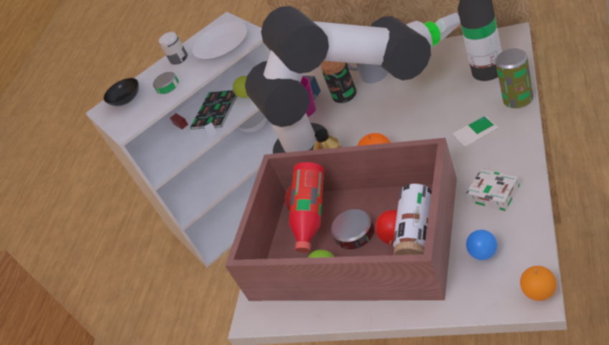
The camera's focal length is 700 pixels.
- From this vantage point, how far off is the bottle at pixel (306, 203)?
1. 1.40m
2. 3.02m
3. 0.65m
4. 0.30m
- 1.
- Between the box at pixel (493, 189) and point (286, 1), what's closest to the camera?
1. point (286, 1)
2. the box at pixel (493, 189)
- 2.
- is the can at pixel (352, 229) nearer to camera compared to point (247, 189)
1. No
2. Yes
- 2.
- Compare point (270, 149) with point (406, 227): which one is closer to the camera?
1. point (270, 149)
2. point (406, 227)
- 2.
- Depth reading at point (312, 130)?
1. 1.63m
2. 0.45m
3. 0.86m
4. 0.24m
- 1.
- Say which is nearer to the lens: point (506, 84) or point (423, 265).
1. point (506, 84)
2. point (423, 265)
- 2.
